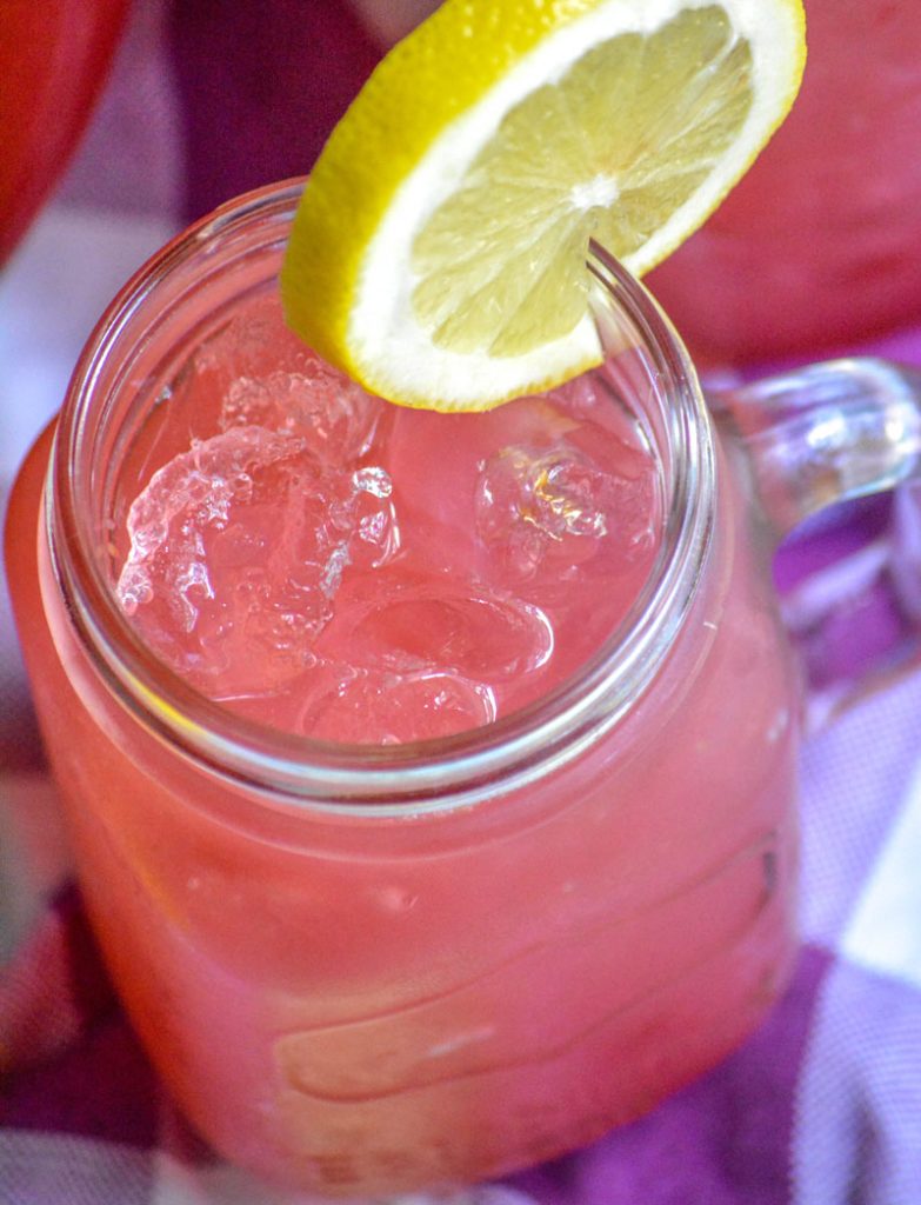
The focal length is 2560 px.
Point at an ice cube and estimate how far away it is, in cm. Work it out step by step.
Position in the image: (248, 556)
Endpoints: (157, 650), (361, 468)
Span in pixels = √((361 − 157)² + (650 − 468)²) = 273 px
Physical span ≈ 2.9 cm
Depth = focal length × physical span ÷ span in pixels = 2560 × 2.9 ÷ 273 = 27.2 cm
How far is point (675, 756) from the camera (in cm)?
26.6
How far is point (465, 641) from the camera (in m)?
0.266
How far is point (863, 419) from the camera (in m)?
0.295
